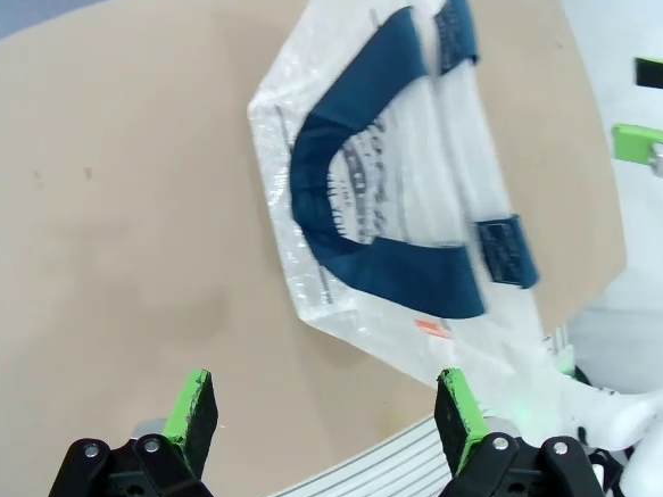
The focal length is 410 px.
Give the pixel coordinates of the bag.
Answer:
(388, 189)

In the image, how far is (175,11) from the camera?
388 millimetres

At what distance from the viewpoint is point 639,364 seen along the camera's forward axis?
3.635 feet

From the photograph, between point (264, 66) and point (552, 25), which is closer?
point (264, 66)

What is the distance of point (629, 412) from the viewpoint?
54.2 cm

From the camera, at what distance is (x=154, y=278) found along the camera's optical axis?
1.278ft

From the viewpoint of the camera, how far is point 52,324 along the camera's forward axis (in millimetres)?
348

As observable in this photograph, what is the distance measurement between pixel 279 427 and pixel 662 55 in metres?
1.244

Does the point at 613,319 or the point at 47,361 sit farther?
the point at 613,319

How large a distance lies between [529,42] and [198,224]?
594 mm

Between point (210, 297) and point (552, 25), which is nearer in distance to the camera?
point (210, 297)

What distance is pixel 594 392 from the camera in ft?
2.090

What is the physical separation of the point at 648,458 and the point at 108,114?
34.93 inches

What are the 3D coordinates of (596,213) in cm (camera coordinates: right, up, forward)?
(47.9, 6.9, 63.6)

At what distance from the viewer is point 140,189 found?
1.262 ft

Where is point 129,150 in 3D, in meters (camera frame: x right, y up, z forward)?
(-0.208, 0.102, 0.380)

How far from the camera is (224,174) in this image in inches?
16.38

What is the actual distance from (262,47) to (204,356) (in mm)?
345
